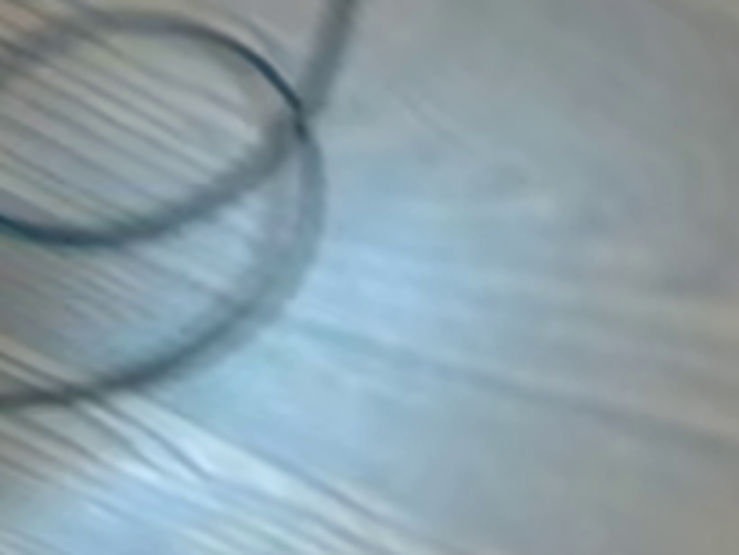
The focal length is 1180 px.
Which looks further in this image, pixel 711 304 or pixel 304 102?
pixel 711 304

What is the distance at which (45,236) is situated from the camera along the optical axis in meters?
0.363

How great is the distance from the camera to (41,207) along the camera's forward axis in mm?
363

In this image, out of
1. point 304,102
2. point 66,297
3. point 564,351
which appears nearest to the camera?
point 66,297

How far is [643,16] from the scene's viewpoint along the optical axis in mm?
430

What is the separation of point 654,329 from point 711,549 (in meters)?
0.079

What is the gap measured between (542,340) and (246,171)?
118mm

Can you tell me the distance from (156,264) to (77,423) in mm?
55

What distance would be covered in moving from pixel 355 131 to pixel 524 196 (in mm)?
65

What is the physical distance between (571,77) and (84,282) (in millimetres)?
185

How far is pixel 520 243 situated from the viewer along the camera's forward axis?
41.2 cm

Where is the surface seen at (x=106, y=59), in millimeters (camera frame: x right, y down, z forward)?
(-85, -70, 370)

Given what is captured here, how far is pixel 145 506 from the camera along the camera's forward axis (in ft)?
1.220

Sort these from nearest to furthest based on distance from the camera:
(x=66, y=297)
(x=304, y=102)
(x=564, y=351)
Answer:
(x=66, y=297), (x=304, y=102), (x=564, y=351)

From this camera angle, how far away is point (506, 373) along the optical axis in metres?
0.409

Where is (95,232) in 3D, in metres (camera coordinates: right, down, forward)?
(-0.087, -0.015, 0.368)

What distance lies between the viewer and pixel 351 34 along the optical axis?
0.395 metres

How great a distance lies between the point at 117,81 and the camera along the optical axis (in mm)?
371

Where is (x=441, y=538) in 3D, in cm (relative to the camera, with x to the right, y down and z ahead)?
(2.3, 8.5, 40.1)

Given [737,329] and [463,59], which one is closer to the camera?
[463,59]

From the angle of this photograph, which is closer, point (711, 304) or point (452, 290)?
point (452, 290)

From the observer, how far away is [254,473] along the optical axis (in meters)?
0.383
